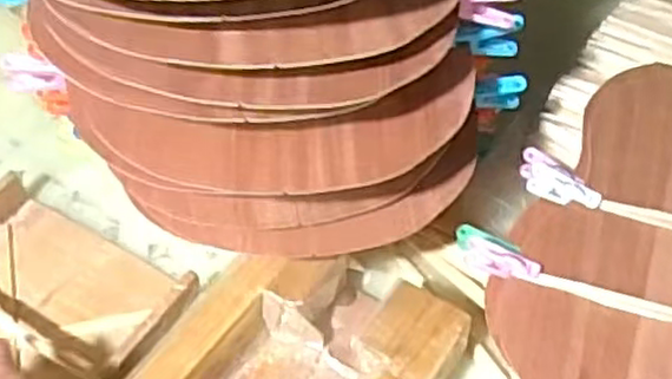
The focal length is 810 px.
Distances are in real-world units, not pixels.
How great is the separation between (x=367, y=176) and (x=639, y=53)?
35.7cm

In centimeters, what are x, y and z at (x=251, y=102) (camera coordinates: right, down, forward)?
(-4.6, -4.9, 46.6)

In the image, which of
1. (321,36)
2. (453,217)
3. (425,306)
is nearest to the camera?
(321,36)

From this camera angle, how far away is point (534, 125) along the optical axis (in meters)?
0.696

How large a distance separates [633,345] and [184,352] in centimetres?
31.3

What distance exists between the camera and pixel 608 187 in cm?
62.3

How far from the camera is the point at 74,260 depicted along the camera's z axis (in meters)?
0.684

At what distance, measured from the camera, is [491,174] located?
2.267ft

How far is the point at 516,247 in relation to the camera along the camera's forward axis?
1.969 feet

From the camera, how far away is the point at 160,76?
1.539ft

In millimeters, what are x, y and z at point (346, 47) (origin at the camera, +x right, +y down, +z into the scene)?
(7, -79, 461)

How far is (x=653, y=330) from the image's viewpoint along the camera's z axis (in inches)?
21.88

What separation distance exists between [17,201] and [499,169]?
0.410m

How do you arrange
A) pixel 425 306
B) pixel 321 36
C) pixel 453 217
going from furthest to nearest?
pixel 453 217
pixel 425 306
pixel 321 36

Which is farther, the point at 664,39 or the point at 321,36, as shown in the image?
the point at 664,39

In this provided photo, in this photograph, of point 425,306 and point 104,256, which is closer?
point 425,306

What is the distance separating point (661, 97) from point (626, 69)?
0.051 m

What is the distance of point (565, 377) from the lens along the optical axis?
1.795ft

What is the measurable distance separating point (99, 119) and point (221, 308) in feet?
0.517

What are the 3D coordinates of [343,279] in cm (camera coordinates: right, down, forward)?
(0.7, 7.1, 64.0)

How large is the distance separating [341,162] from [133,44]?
139 mm

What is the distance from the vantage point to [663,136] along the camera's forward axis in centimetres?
64.5
